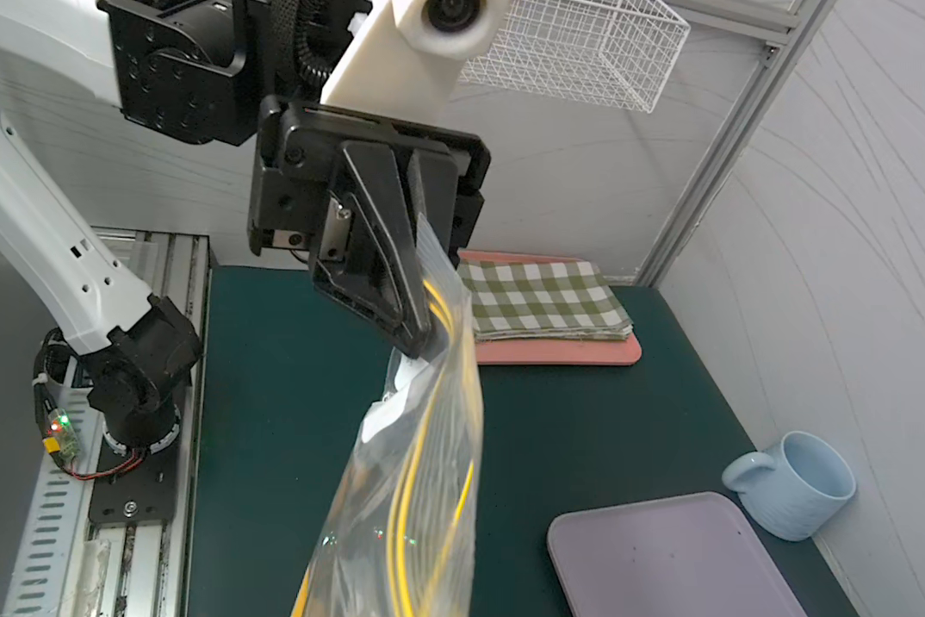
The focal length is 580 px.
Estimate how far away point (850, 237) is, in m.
0.715
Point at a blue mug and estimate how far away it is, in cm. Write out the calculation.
Pixel: (792, 483)
Edges: (752, 516), (829, 445)
Size in pixels = sqrt((829 - 752)^2 + (516 - 445)^2) = 105 px
Physical size: about 12.3 cm
Distance = focal length * physical size / size in pixels = 580 * 12.3 / 105 = 67.9 cm
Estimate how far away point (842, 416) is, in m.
0.717
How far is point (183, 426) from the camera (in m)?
0.618
